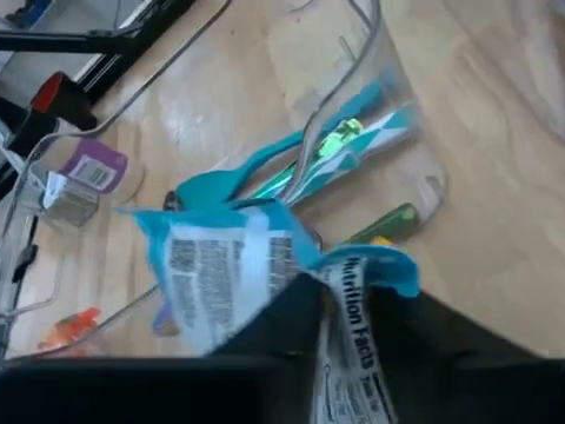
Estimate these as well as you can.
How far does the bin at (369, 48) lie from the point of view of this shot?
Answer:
272 millimeters.
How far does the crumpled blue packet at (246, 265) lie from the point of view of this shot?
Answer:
120 millimeters.
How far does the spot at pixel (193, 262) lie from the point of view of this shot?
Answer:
137 millimeters.
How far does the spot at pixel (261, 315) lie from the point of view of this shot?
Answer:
73 millimeters.
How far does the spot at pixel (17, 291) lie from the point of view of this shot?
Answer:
506 millimeters.
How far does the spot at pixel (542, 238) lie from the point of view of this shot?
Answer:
153 millimeters.
